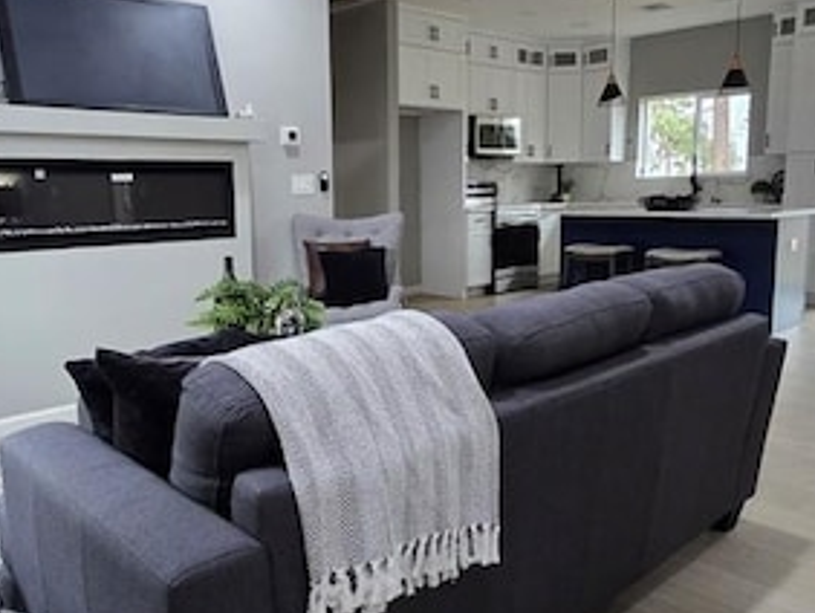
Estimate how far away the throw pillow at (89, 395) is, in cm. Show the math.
Endpoints: (83, 357), (109, 443)
Real size ≈ 19.1 cm
Size in pixels = √((109 - 83)² + (443 - 357)²) = 90 px
Focal length ≈ 760 px
Depth = focal length × real size / size in pixels = 760 × 19.1 / 90 = 161.3 cm
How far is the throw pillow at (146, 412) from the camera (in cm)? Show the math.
Endpoints: (159, 355), (160, 475)
Real size ≈ 22.1 cm
Size in pixels = √((160 - 159)² + (475 - 355)²) = 120 px
Depth = focal length × real size / size in pixels = 760 × 22.1 / 120 = 140.0 cm
